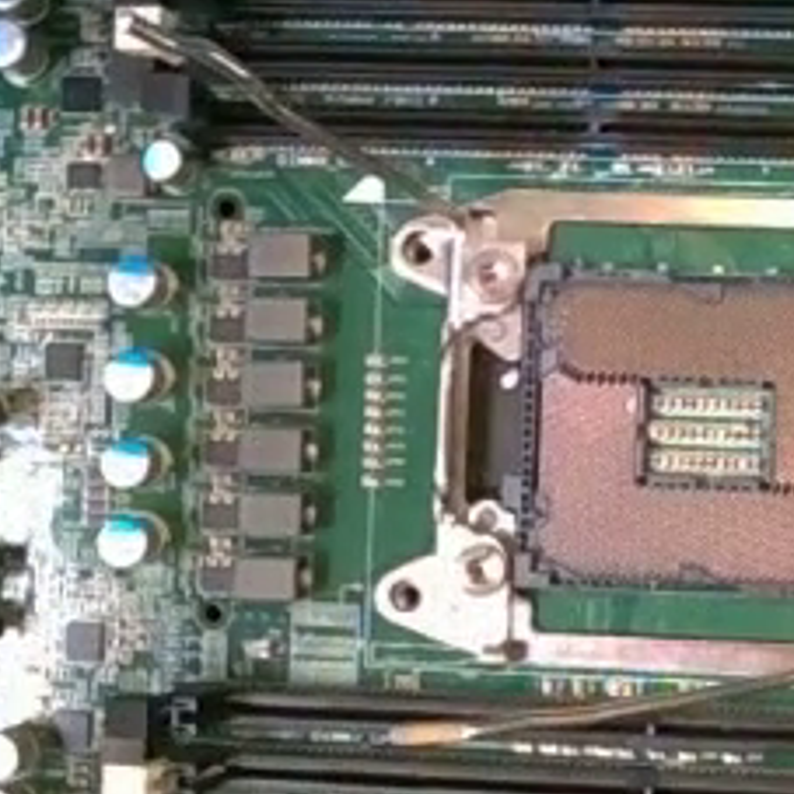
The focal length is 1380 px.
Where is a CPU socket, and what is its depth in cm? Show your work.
Position in the image: (676, 428)
Endpoints: (696, 669), (712, 197)
Apparent size = sqrt((712 - 696)^2 + (669 - 197)^2) = 472 px
Physical size: about 7.6 cm
Distance = focal length * physical size / apparent size = 1380 * 7.6 / 472 = 22.2 cm
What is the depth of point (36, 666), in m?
0.229
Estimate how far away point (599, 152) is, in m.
0.222
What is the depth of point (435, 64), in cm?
22.0
